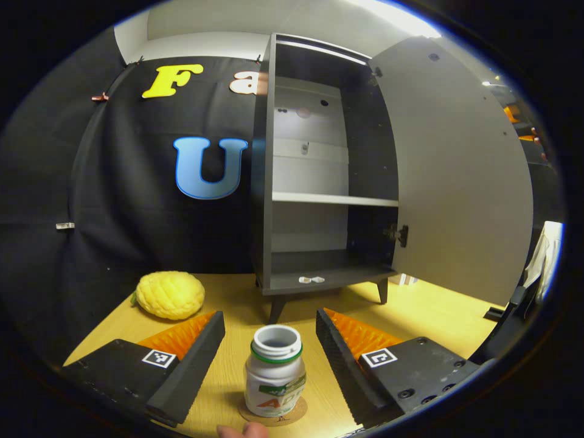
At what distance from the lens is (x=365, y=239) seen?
0.609 m

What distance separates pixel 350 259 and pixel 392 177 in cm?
30.7

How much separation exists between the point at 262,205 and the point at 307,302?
0.362 m

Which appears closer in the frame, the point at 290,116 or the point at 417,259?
the point at 417,259

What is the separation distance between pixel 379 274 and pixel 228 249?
0.583m

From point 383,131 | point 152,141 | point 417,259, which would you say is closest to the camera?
point 417,259

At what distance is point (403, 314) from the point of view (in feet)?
1.395

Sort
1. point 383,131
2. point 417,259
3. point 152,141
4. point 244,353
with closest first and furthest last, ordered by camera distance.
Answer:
point 244,353 → point 417,259 → point 383,131 → point 152,141

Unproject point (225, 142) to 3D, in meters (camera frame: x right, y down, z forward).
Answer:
(-0.274, -0.374, 0.732)

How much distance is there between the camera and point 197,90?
0.658m

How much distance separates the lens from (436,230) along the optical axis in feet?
1.109

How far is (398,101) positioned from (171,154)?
2.755 ft

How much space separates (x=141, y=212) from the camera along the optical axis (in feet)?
2.006

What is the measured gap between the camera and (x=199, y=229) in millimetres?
714

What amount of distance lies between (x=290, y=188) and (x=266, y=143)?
0.331 meters

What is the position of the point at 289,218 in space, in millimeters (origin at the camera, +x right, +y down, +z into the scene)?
(-7, -1, 650)

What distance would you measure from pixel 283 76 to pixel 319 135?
0.359 metres

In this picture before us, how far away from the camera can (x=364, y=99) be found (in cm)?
55.3

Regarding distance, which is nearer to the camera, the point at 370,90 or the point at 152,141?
the point at 370,90

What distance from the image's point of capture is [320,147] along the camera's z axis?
68.0 centimetres

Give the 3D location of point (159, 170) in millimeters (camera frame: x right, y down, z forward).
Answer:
(-531, -231, 630)

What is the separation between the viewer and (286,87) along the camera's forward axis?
0.629 meters
